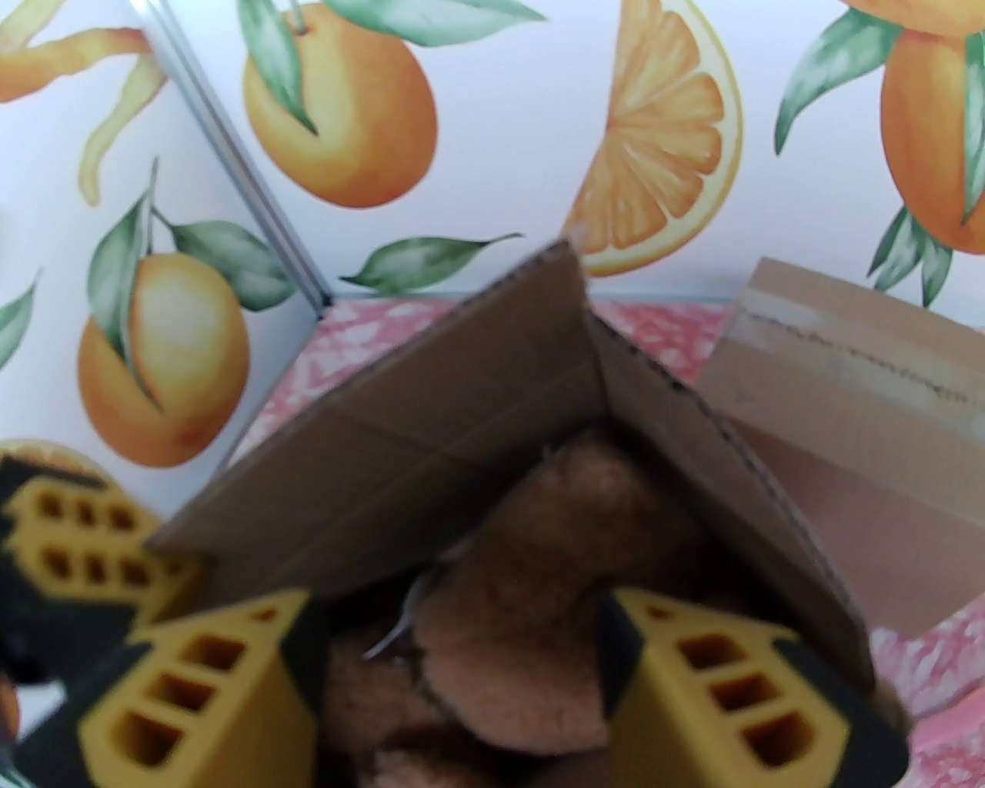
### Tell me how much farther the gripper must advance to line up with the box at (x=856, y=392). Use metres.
0.107 metres

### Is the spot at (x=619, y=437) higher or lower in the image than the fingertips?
higher

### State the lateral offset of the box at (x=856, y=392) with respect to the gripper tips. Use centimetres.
right: 19.1 centimetres

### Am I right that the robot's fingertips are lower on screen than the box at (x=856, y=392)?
yes

